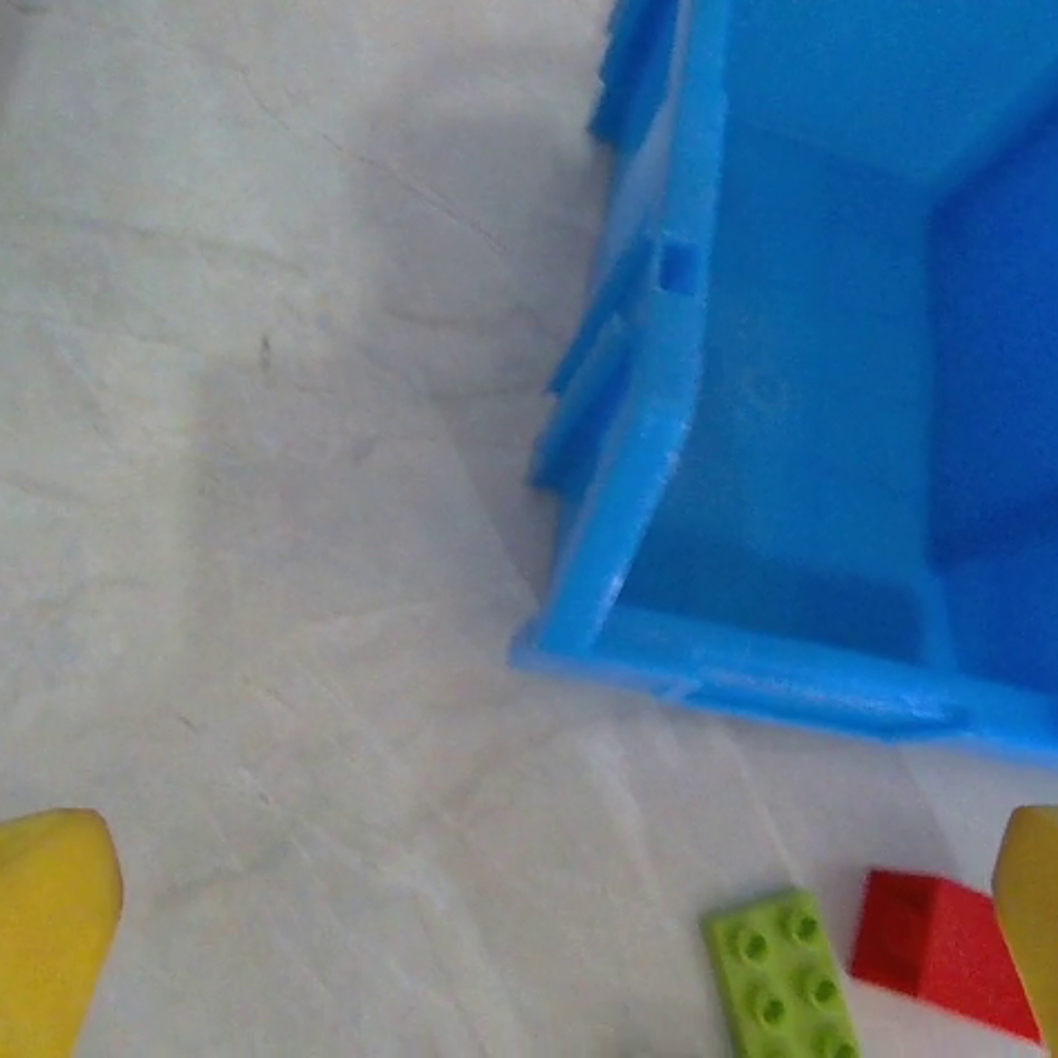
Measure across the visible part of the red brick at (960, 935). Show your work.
Real size ≈ 3.1 cm
Opposite edges: (935, 1006), (976, 890)
Apparent size = √((976 - 935)² + (1006 - 890)²) = 123 px
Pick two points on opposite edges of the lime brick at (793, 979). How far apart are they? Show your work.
Real size ≈ 3.4 cm
Opposite edges: (721, 998), (837, 968)
Apparent size = √((837 - 721)² + (998 - 968)²) = 120 px
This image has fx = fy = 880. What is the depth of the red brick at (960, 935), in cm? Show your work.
Distance from the camera = focal length × real size / apparent size = 880 × 3.1 / 123 = 22.2 cm
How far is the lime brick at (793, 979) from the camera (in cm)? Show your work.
Distance from the camera = focal length × real size / apparent size = 880 × 3.4 / 120 = 24.9 cm
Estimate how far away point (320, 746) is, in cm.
23.0
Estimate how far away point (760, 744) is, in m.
0.26
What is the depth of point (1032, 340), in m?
0.28
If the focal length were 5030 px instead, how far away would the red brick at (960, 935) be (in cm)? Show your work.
Distance from the camera = focal length × real size / apparent size = 5030 × 3.1 / 123 = 126.8 cm
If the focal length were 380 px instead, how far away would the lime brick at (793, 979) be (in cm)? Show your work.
Distance from the camera = focal length × real size / apparent size = 380 × 3.4 / 120 = 10.8 cm
